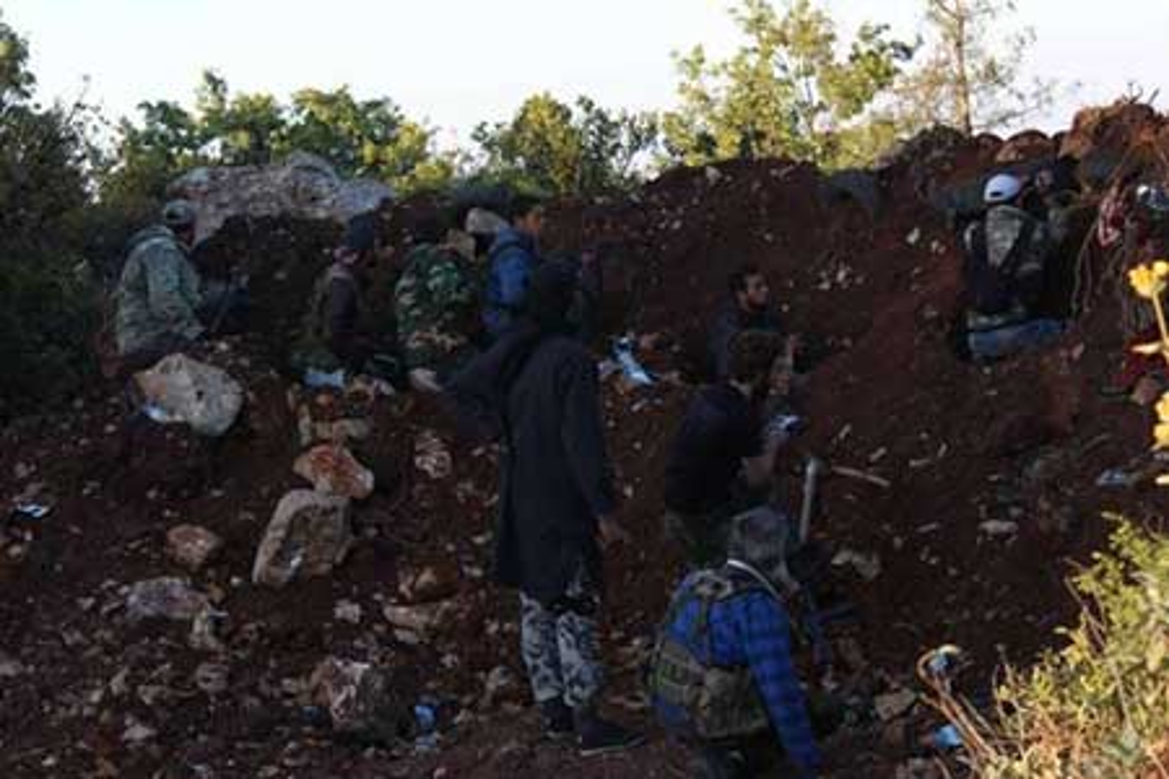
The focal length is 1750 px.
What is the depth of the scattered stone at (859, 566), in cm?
730.9
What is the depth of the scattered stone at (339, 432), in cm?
900.0
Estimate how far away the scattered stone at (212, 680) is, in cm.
735.9
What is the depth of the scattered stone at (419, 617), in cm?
785.9
